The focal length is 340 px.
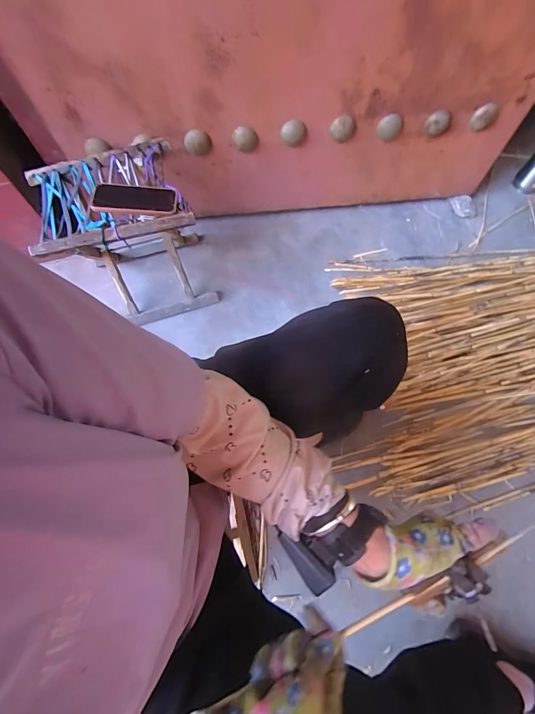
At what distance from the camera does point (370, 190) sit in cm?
101.1

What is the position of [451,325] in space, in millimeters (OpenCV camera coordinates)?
(459, -77, 842)

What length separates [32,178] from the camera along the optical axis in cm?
73.8

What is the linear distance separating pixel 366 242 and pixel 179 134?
58.6 cm

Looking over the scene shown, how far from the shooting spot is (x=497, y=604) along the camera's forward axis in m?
0.682

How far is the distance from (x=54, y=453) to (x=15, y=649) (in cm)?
9.2

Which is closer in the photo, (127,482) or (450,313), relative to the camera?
(127,482)

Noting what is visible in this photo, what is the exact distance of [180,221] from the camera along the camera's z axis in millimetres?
673

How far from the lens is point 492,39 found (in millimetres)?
670

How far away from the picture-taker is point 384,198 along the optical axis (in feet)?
3.459

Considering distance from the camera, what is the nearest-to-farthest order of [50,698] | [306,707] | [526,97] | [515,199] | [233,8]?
[50,698], [306,707], [233,8], [526,97], [515,199]

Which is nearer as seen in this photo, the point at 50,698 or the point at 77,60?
the point at 50,698

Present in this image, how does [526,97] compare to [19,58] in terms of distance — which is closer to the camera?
[19,58]

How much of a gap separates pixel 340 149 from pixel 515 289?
1.918 feet

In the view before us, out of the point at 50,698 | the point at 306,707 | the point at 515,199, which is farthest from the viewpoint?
the point at 515,199

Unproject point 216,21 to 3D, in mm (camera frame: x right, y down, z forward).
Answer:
(-95, -624, 628)

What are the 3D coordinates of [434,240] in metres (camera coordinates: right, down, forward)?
(0.511, -0.359, 1.035)

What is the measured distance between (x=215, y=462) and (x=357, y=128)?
0.878 m

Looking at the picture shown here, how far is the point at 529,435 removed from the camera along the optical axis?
2.581 ft

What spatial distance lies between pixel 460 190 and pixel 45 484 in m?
1.260

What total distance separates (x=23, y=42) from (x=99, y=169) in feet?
0.740

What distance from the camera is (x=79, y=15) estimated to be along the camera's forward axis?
616 mm

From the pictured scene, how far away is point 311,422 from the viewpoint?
1.531 ft
